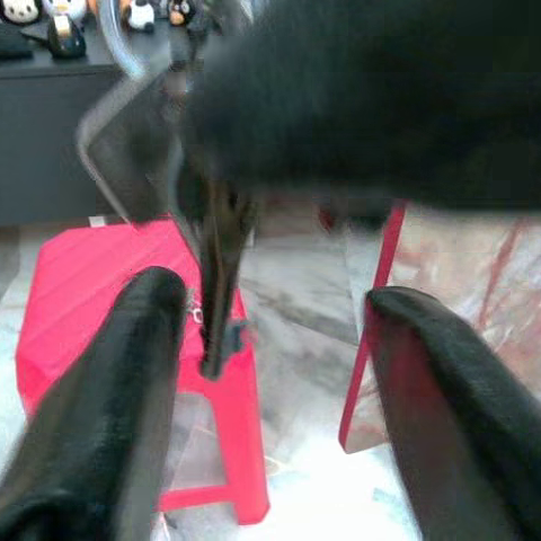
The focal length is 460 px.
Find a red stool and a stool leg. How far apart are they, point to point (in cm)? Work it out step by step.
Red stool: pixel (86, 265), depth: about 64.6 cm
Stool leg: pixel (233, 400), depth: about 51.8 cm
Offset across the image: about 26.2 cm
Depth offset = 64.6 - 51.8 = 12.8 cm
Straight-line distance = sqrt(offset across the image^2 + depth offset^2) = sqrt(26.2^2 + 12.8^2) = 29.2 cm
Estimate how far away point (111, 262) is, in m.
0.654
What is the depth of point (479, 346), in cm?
7.2
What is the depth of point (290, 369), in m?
1.063
